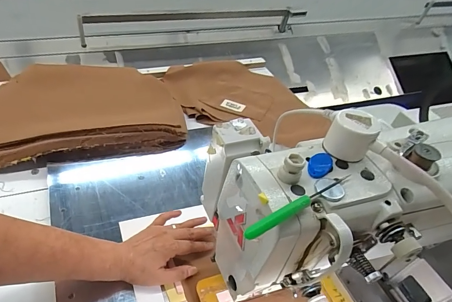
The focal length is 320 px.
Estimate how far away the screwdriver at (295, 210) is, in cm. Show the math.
Opposite edges: (244, 237), (348, 176)
Real size parallel to the image plane ≈ 9.7 cm
Apparent size = √((348 − 244)² + (237 − 176)²) = 121 px
Depth = focal length × real size ÷ apparent size = 320 × 9.7 ÷ 121 = 25.7 cm
